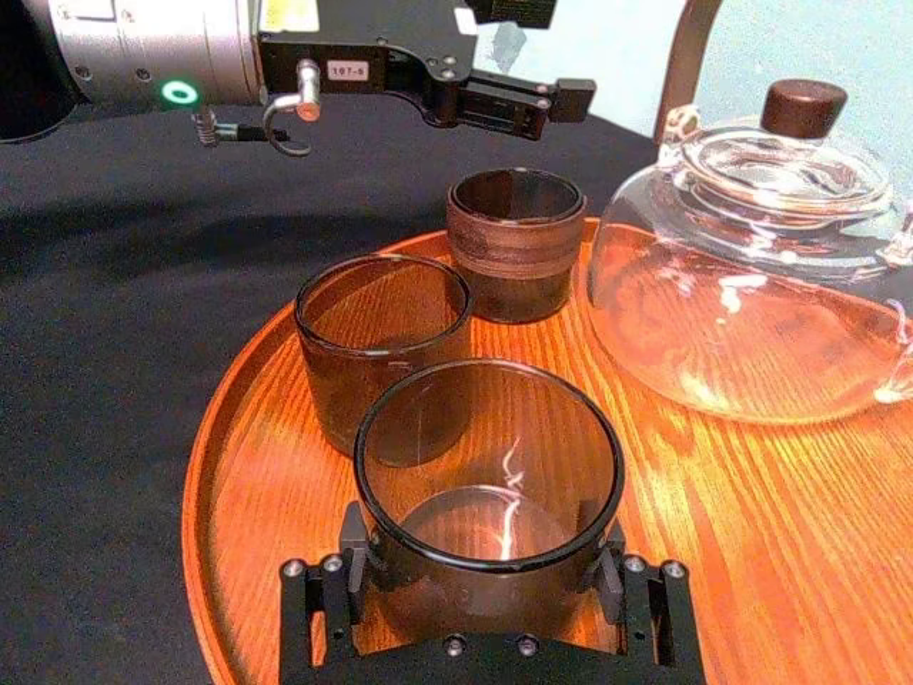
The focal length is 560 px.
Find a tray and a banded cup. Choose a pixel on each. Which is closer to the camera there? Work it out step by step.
Tray: at (799, 530), depth ≈ 19.8 cm
Banded cup: at (514, 243), depth ≈ 26.8 cm
Compare the depths: 19.8 < 26.8
Closer to the camera: tray
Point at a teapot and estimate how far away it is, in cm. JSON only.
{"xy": [756, 273], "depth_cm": 20.5}
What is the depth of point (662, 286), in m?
0.22
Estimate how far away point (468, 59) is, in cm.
24.9
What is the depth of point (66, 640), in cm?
17.5
